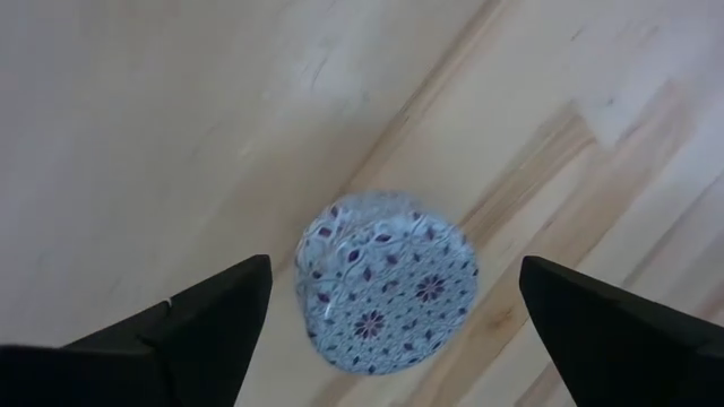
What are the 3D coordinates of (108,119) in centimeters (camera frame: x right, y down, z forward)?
(-7.7, -2.7, 10.9)

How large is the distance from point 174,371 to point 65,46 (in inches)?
3.78

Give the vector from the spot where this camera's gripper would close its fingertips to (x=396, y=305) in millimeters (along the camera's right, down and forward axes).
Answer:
(0, 13, 8)

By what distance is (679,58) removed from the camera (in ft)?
0.581

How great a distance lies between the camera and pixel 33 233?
113 millimetres

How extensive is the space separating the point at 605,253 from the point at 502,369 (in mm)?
90

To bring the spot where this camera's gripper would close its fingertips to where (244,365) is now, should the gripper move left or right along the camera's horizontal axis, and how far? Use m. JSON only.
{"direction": "left", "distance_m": 0.040}

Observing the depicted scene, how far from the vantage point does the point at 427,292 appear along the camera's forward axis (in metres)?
0.120

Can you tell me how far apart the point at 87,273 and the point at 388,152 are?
4.47 inches

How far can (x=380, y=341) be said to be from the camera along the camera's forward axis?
0.120 metres

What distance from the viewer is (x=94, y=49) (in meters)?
0.102

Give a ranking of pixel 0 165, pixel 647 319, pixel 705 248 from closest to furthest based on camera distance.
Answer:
pixel 647 319
pixel 0 165
pixel 705 248

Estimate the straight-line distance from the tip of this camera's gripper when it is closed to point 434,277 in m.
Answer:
0.016

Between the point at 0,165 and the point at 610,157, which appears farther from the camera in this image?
the point at 610,157

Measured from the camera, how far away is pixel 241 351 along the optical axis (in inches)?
3.44

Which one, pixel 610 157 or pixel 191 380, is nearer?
pixel 191 380

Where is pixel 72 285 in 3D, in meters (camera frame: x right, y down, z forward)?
(-0.098, 0.026, 0.122)

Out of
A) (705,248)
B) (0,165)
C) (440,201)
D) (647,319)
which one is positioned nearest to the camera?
(647,319)

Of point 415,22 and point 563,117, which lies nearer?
point 415,22

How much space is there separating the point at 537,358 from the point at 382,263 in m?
0.170

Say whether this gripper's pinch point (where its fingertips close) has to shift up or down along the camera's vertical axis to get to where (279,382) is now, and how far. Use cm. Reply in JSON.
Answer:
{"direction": "down", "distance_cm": 6.0}

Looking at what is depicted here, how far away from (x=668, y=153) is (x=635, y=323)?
0.597ft

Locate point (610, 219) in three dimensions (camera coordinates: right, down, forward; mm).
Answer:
(136, 7, 202)

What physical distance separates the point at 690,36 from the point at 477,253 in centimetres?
14.6

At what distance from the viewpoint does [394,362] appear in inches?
4.94

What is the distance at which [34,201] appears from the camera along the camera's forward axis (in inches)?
4.34

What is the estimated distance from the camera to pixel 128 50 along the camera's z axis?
105mm
